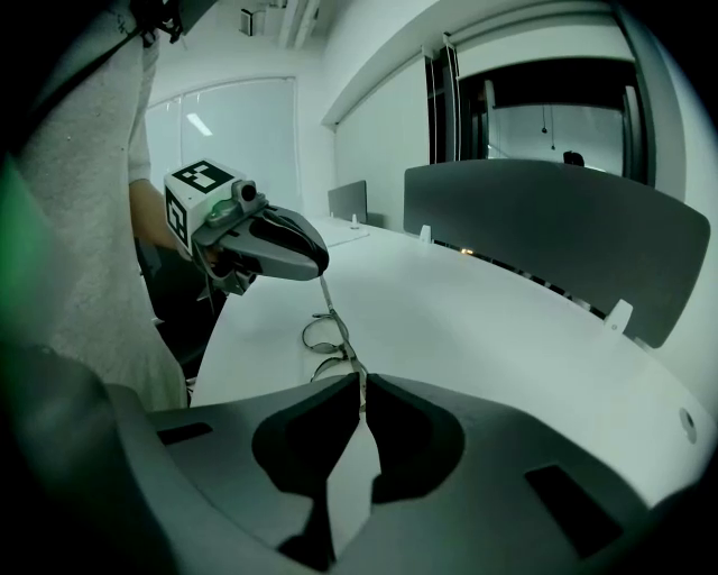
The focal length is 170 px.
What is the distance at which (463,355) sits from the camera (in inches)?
6.44

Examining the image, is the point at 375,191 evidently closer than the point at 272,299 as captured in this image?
No

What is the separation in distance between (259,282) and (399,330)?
0.311 metres

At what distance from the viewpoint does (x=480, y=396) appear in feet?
0.393

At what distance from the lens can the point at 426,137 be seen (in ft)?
2.087

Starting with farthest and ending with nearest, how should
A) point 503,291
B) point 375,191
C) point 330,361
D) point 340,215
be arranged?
point 340,215
point 375,191
point 503,291
point 330,361

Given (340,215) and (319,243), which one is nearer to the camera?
(319,243)

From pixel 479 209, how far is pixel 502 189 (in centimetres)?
7.8

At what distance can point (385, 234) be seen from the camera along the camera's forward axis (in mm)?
724

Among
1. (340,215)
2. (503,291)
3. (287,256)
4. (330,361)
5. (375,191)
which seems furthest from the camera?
(340,215)

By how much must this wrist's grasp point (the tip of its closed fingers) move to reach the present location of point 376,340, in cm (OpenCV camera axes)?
(2.4, 0.7, 8.7)

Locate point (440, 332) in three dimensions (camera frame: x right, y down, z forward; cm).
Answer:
(9.8, 5.5, 19.8)

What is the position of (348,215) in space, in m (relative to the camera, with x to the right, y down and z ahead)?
(-0.100, -0.545, 1.179)

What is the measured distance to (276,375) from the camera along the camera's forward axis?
0.499 feet

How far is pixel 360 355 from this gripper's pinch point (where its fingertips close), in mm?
72

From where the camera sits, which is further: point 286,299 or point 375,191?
point 375,191

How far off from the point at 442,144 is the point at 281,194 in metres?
1.610

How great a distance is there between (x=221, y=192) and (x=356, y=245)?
0.460 m

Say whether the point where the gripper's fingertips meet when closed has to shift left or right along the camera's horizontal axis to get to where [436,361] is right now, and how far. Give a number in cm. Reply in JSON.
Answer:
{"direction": "right", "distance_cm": 8.6}

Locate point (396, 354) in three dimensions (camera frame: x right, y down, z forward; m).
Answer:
(0.037, 0.070, 0.175)

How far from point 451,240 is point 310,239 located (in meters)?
0.463

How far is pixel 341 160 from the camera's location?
58.27 inches

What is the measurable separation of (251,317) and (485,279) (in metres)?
0.450

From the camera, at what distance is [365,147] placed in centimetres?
108.3

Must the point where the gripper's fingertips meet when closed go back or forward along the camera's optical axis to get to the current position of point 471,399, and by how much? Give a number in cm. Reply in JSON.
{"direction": "back", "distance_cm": 4.7}

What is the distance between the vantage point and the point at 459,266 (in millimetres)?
380

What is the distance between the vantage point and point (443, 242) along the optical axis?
508mm
